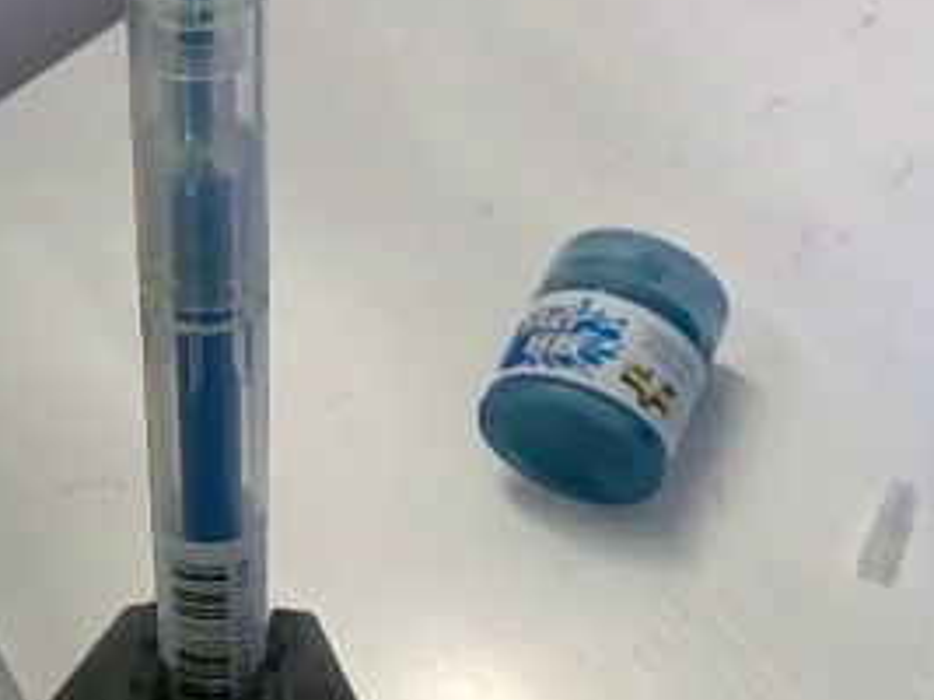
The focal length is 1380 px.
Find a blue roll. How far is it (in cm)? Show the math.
Position in the image: (606, 362)
Endpoints: (549, 486), (671, 242)
Apparent size = √((671 - 549)² + (486 - 242)²) = 273 px
Physical size ≈ 9.0 cm
Depth = focal length · physical size / apparent size = 1380 · 9.0 / 273 = 45.5 cm
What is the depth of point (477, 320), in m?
0.536
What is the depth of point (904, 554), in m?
0.427
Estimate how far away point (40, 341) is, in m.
0.608
